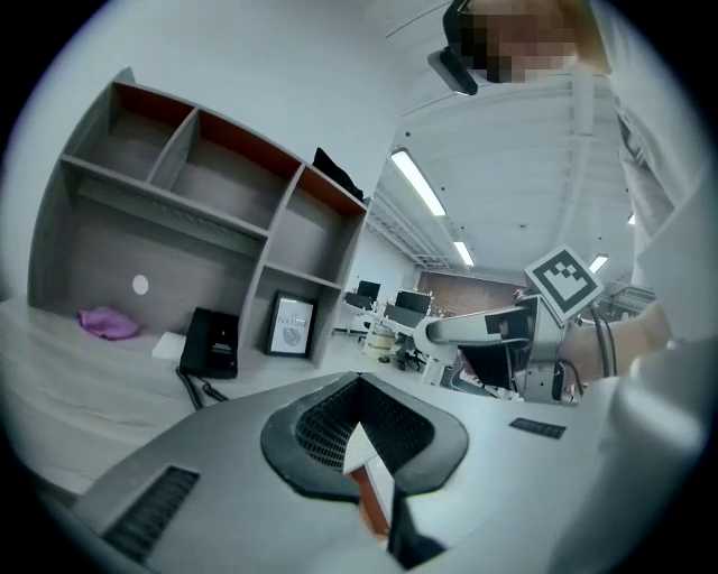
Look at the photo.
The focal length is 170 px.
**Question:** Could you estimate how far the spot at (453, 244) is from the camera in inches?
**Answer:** Measured from the camera, the spot at (453, 244) is 140.1 inches away.

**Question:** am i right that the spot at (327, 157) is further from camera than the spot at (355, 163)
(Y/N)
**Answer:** N

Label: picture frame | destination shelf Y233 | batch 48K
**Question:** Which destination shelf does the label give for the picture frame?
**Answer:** Shelf Y233

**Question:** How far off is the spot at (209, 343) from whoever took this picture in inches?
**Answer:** The distance from the camera to the spot at (209, 343) is 11.6 inches.

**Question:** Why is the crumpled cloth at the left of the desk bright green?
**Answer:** The crumpled cloth isn't green; it's purple.

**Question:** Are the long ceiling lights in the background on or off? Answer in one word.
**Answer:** On

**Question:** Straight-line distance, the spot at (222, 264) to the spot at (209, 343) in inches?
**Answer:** The actual distance between the spot at (222, 264) and the spot at (209, 343) is close to 8.8 inches.

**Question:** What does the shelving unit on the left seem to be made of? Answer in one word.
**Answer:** Wood

